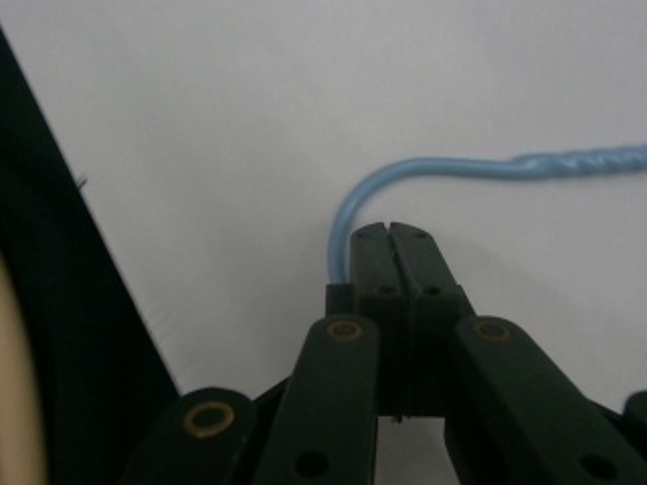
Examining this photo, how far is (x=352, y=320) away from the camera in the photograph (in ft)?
0.236

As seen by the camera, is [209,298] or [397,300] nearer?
[397,300]

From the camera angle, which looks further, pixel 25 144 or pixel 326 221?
pixel 25 144

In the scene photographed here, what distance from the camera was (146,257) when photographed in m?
0.129

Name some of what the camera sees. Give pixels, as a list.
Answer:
- hook (395,176)

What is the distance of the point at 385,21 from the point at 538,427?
0.364ft

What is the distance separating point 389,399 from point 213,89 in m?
0.098

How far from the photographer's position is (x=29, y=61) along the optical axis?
14.5 cm

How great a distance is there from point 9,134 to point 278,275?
17.4 centimetres

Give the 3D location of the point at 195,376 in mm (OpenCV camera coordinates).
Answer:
(-36, 38, 127)

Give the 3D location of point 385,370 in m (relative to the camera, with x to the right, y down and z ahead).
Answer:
(0.011, 0.023, 0.078)

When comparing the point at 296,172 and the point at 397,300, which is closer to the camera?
the point at 397,300

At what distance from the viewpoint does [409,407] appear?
0.079m

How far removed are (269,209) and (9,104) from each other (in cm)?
17.3

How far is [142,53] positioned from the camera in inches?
5.33

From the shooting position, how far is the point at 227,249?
0.413 ft

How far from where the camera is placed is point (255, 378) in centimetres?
12.4

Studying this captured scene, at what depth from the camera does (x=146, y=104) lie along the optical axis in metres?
0.133
